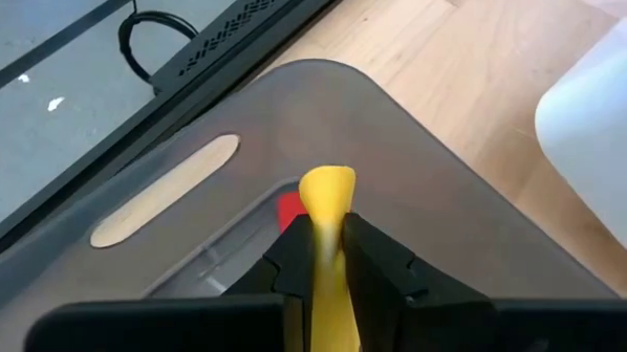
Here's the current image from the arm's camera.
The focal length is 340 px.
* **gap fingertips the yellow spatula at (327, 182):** 1.4 centimeters.
